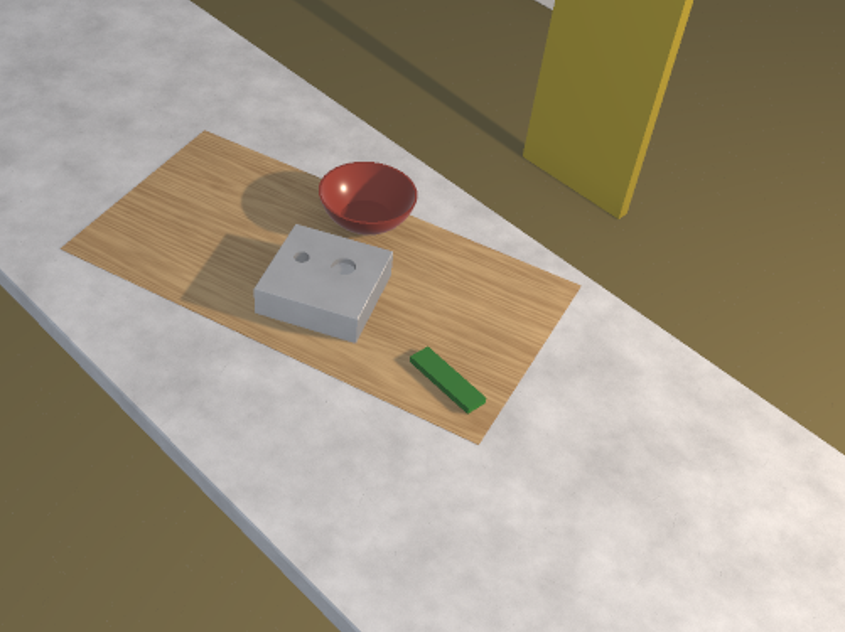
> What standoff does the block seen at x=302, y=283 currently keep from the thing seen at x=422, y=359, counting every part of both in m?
0.061
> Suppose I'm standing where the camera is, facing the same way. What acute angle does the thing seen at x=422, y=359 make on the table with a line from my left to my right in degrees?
48
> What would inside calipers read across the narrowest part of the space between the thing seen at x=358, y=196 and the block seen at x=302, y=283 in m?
0.024
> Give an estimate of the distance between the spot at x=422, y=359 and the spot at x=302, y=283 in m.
0.152
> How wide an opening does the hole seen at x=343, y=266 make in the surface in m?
0.027
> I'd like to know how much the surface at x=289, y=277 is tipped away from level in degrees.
0
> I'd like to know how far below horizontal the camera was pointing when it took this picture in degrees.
44
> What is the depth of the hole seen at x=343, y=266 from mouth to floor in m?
0.007
